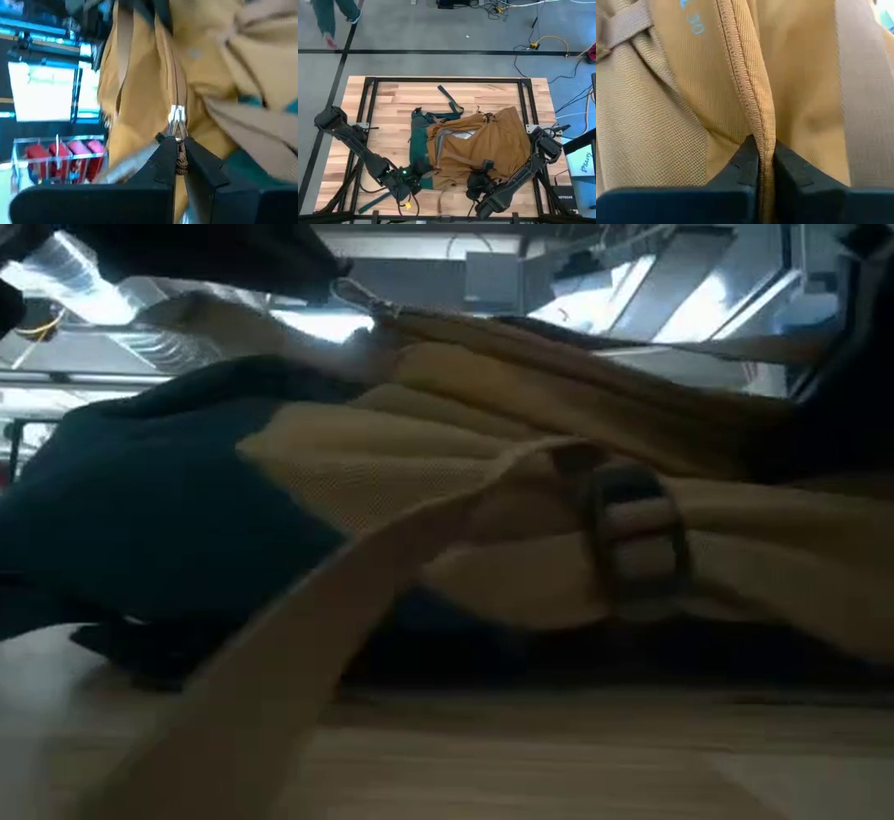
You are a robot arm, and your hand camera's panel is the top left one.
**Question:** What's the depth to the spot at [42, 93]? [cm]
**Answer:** Roughly 338.9cm.

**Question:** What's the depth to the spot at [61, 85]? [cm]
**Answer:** Roughly 344.1cm.

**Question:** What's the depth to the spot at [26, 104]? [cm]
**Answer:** Roughly 340.3cm.

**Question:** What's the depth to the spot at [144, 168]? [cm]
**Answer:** Roughly 6.9cm.

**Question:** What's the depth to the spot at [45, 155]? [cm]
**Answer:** Roughly 376.8cm.

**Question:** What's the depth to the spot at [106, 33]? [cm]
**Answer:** Roughly 55.0cm.

